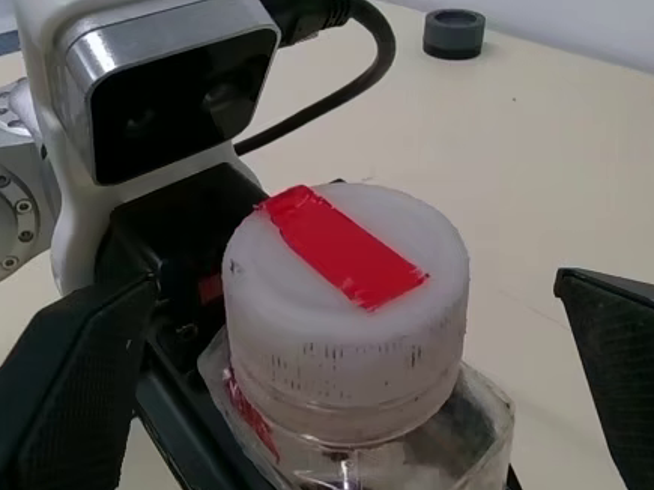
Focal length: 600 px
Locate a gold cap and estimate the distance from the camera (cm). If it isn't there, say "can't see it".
can't see it
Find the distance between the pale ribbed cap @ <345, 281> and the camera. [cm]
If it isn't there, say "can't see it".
8.8
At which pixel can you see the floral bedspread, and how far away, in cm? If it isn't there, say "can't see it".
can't see it
